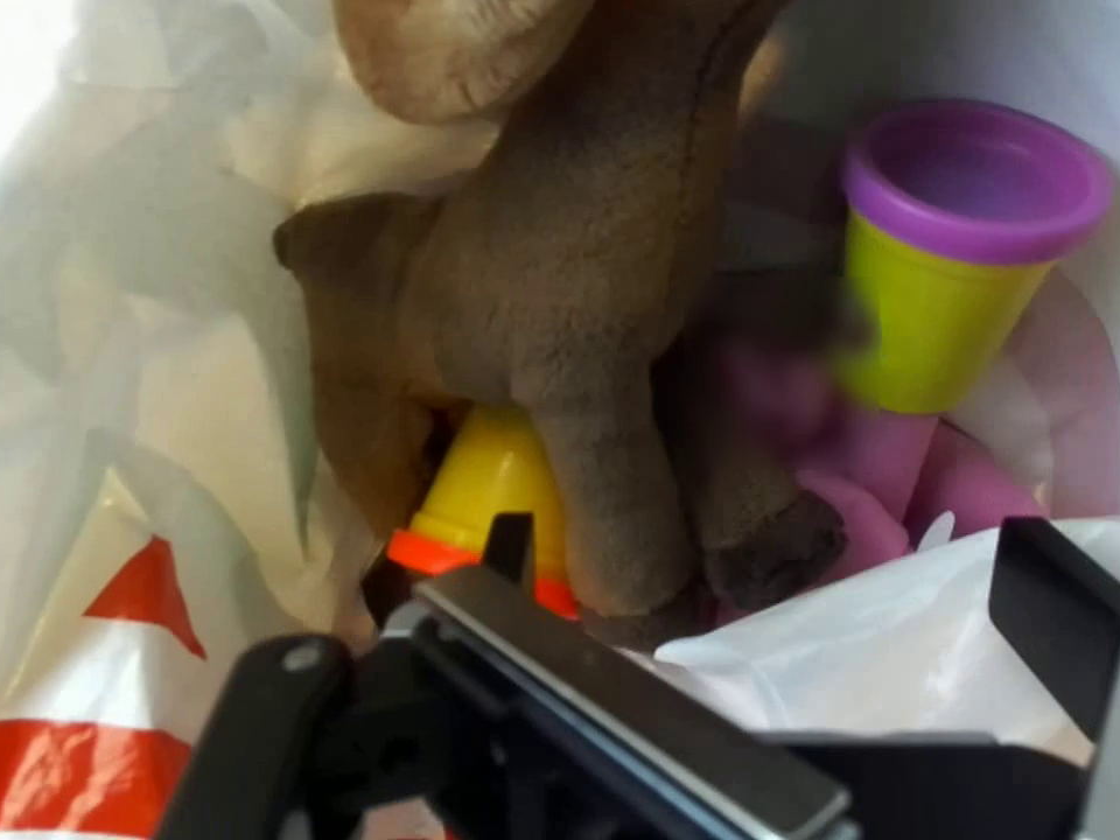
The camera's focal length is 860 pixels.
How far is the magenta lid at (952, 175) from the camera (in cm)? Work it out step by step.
Physical size ≈ 4.6 cm
Edge pixels: (859, 144), (1097, 223)
Size in the image = √((1097 − 859)² + (223 − 144)²) = 251 px
Distance from the camera = focal length × physical size ÷ size in the image = 860 × 4.6 ÷ 251 = 15.8 cm
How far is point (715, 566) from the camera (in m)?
0.20
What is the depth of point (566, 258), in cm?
15.4
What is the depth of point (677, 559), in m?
0.20
